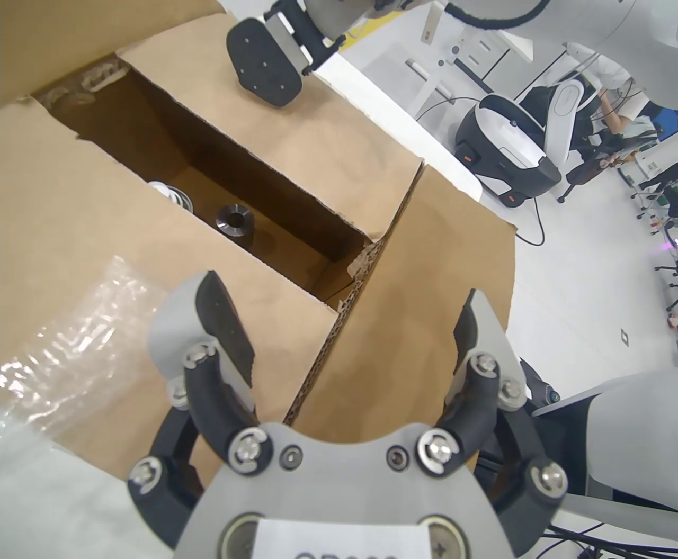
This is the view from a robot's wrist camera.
point (571, 97) vs point (243, 65) nearer:
point (243, 65)
camera-to-point (243, 35) distance:
7 in
range to point (96, 198):
5 in
point (440, 490) depth:
2 in
point (500, 136) depth from viewpoint:
56 in
range to point (97, 188):
5 in
